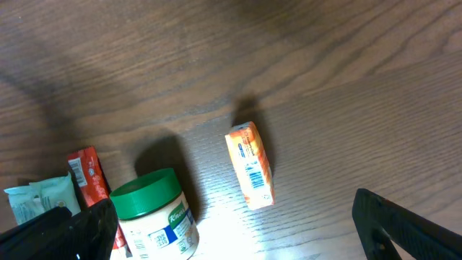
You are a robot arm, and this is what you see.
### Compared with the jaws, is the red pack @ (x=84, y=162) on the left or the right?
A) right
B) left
B

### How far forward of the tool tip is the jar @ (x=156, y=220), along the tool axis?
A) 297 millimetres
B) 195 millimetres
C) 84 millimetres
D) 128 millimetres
C

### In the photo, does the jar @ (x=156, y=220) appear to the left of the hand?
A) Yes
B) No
A

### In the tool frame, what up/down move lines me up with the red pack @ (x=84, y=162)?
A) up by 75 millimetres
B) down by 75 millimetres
B

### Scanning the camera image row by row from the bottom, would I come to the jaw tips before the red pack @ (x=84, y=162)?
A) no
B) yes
B

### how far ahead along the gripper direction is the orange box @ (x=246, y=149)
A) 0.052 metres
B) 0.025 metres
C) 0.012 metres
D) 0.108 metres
D

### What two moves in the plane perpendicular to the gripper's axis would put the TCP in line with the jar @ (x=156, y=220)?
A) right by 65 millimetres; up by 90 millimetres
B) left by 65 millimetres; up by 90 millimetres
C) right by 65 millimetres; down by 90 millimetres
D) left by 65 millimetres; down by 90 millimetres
D

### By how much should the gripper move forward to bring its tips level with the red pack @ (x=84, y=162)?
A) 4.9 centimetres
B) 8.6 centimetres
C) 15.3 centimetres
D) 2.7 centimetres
C

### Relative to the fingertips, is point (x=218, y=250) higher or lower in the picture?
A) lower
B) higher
A

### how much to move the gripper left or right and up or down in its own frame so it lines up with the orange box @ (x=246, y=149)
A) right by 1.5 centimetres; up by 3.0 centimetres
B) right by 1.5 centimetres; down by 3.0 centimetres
B

